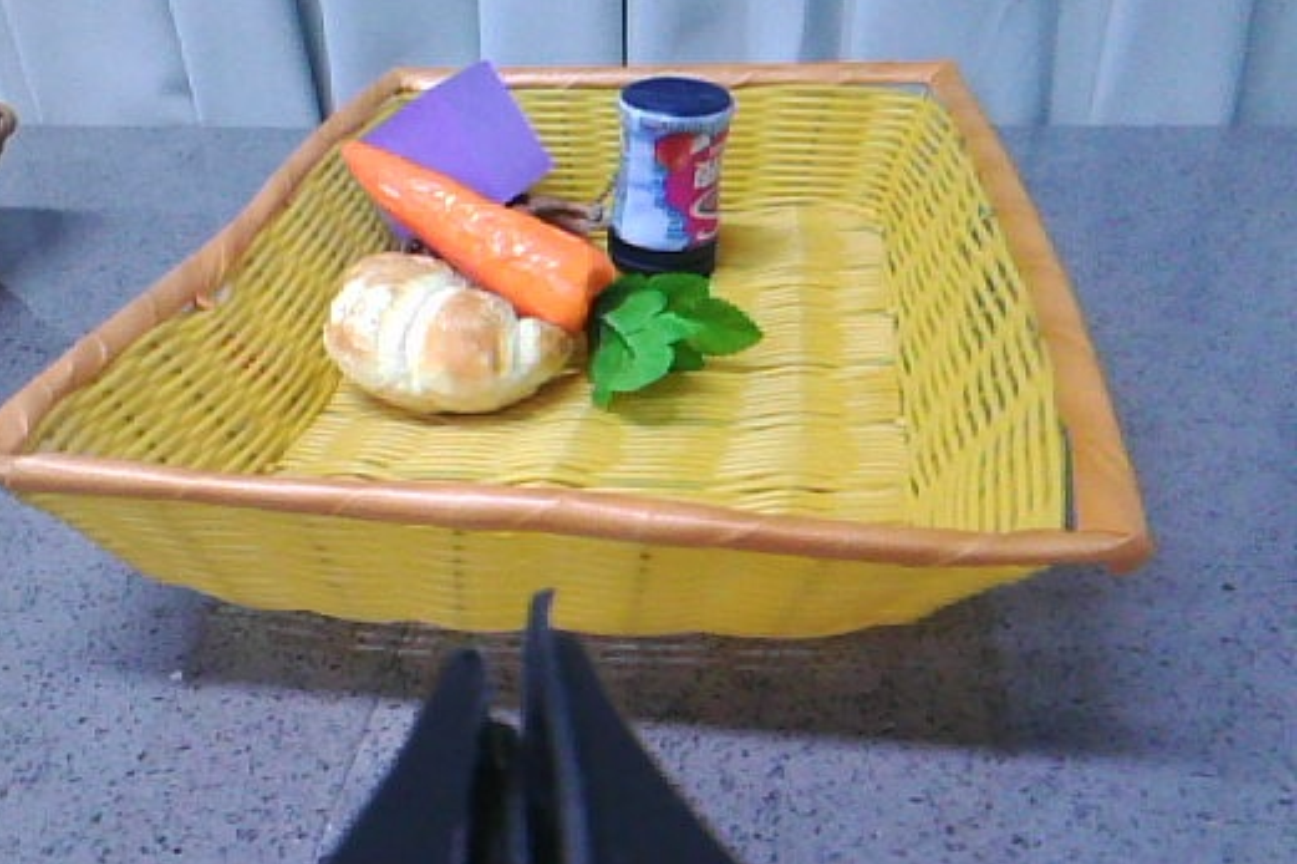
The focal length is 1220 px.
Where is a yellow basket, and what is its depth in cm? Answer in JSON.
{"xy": [912, 449], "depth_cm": 40.9}
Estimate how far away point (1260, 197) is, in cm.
60.5
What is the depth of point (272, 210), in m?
0.504
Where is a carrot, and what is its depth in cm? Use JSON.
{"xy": [546, 270], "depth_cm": 46.7}
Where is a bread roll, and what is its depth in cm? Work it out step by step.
Pixel: (436, 344)
Endpoints: (341, 290), (528, 395)
Size in pixels = sqrt((528 - 341)^2 + (395 - 290)^2) = 214 px
Real size ≈ 7.9 cm
Distance from the camera = focal length * real size / size in pixels = 1220 * 7.9 / 214 = 45.0 cm
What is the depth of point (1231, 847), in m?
0.287
